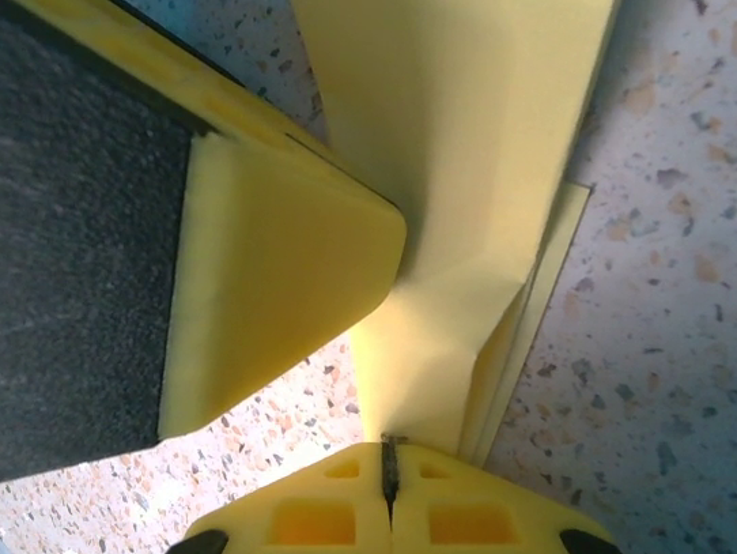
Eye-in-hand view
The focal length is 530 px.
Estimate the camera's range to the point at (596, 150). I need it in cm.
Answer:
6.7 centimetres
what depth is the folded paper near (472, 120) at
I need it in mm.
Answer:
72 millimetres
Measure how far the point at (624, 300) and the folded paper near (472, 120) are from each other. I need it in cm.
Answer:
3.1 centimetres
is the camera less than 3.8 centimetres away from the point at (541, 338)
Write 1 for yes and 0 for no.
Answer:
0
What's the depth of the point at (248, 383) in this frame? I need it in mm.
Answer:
63 millimetres
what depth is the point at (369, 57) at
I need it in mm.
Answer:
79 millimetres
